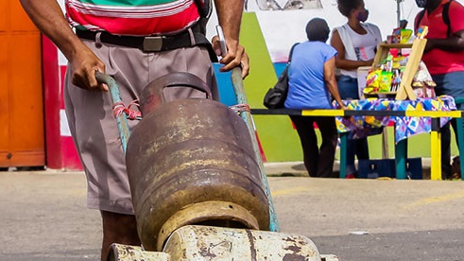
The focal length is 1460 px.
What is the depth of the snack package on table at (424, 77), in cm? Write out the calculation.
Edge pixels: (422, 61), (424, 98)
Physical size ≈ 32.2 cm
Size in the image = √((424 − 422)² + (98 − 61)²) = 37 px
Distance from the camera = focal length × physical size / size in the image = 1460 × 32.2 / 37 = 1270.6 cm
